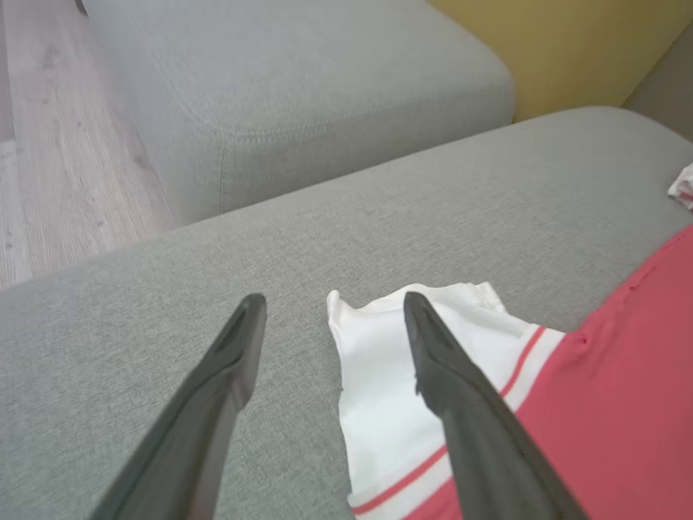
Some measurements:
| less depth (the yellow panel at pixel x=564, y=50 vs the point at x=685, y=237) | The point at x=685, y=237. |
| less depth (the point at x=173, y=124 vs the point at x=130, y=280) | The point at x=130, y=280. |
| less depth (the point at x=321, y=44 vs the point at x=159, y=396) | The point at x=159, y=396. |
| less depth (the point at x=441, y=58 vs the point at x=97, y=266) | The point at x=97, y=266. |
| measured distance the yellow panel at pixel x=564, y=50 to the point at x=173, y=124 | 23.6 inches. |
| the point at x=130, y=280 / the point at x=441, y=58 distance | 20.3 inches. |
| distance from the point at x=685, y=237 to the point at x=321, y=44 | 17.8 inches. |
| distance between the point at x=97, y=266 and the point at x=159, y=396 | 4.7 inches. |
